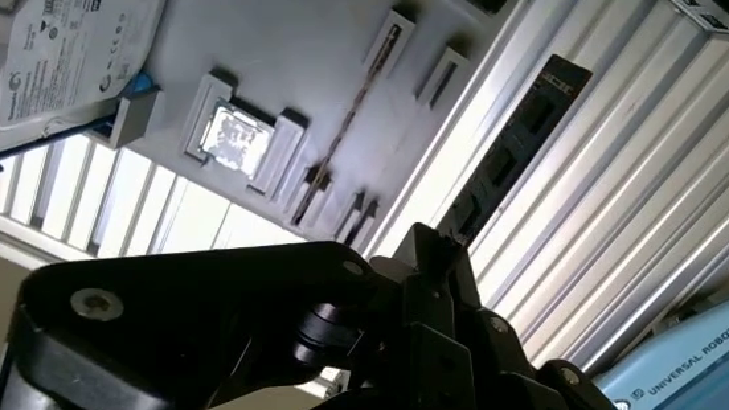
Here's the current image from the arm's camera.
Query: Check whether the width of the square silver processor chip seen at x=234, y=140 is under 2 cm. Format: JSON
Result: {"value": false}
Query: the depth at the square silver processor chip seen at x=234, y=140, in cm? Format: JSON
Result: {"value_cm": 32.2}
